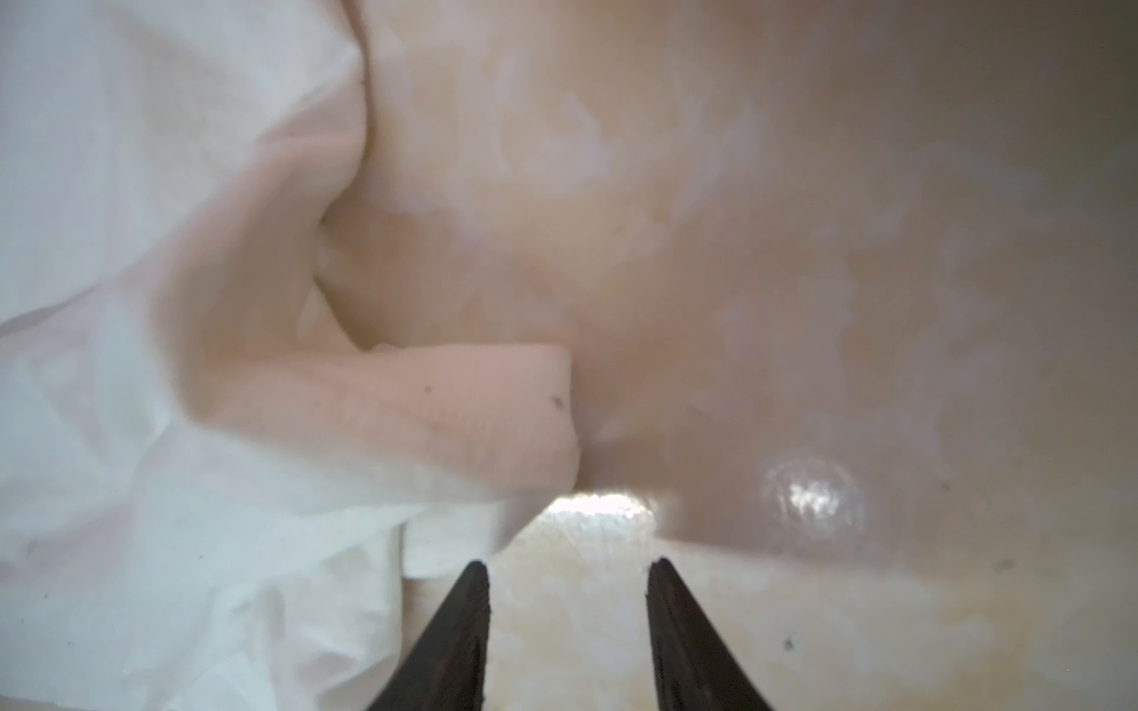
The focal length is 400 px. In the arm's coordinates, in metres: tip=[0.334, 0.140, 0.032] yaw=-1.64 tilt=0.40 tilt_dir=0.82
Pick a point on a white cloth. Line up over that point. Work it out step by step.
White cloth: at (195, 131)
Where the gripper would land: (581, 530)
Error right in the image ≈ -0.107 m
Error up in the image ≈ 0.102 m
Image right, in the arm's axes = (cos(yaw), sin(yaw)) = (cos(-1.64), sin(-1.64)) = (-0.069, -0.998)
Image up, in the arm's axes = (-sin(yaw), cos(yaw)) = (0.998, -0.069)
Move = error right · image right + error up · image up = -0.107 · (-0.069, -0.998) + 0.102 · (0.998, -0.069) = (0.109, 0.100) m
New position = tip + move = (0.334, 0.140) + (0.109, 0.100) = (0.443, 0.240) m
Length of the move = √(0.109² + 0.100²) = 0.148 m
Lined up before the move (within 0.02 m)? 0.148 ≥ 0.02, so no
